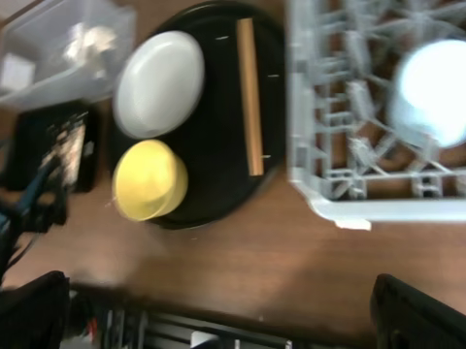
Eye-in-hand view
**Question:** Camera-to-yellow bowl @ 150,171 range (centimetres)? Reply in plain English.
**Answer:** Close to 51.3 centimeters.

**Question:** Is the yellow bowl @ 150,171 left or right of the gripper, and by how much (centimetres)? Reply in plain English.
**Answer:** Roughly 11.2 centimeters to the left.

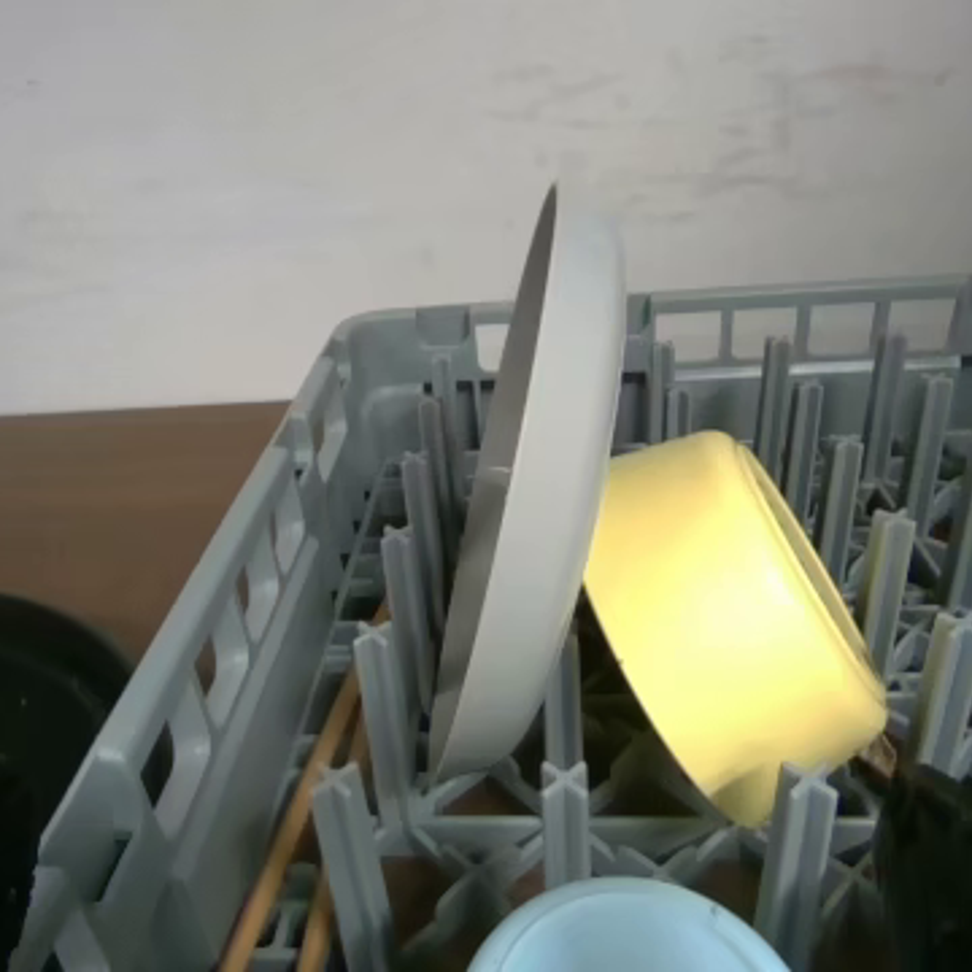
**Question:** Camera-to-yellow bowl @ 738,646 range (centimetres)? Reply in plain English.
**Answer:** Close to 22.2 centimeters.

**Question:** Is the yellow bowl @ 738,646 left or right of the gripper, and by how much (centimetres)? Reply in plain English.
**Answer:** Roughly 7.2 centimeters to the right.

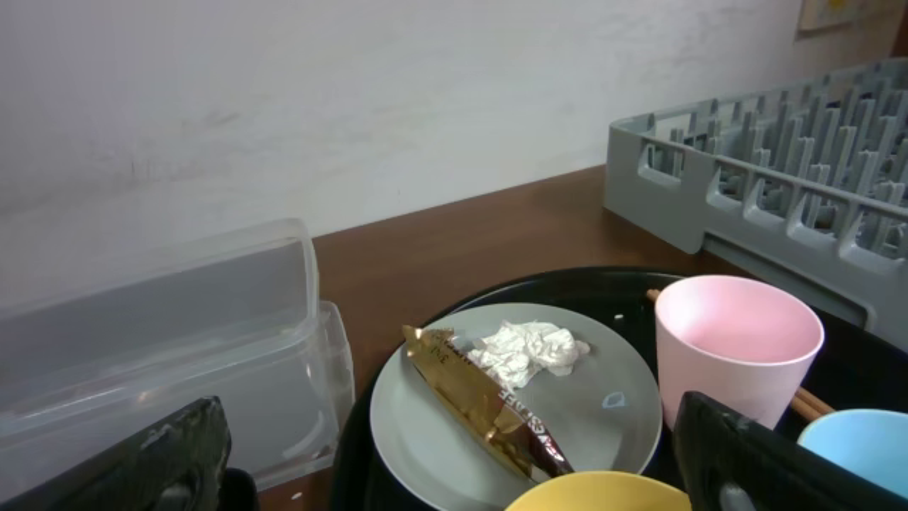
**Question:** Camera-to-yellow bowl @ 585,490 range (centimetres)? Reply in plain English.
**Answer:** Close to 21.8 centimeters.

**Question:** Is the yellow bowl @ 585,490 left or right of the gripper, and by how much (centimetres)? Reply in plain English.
**Answer:** Roughly 6.2 centimeters to the right.

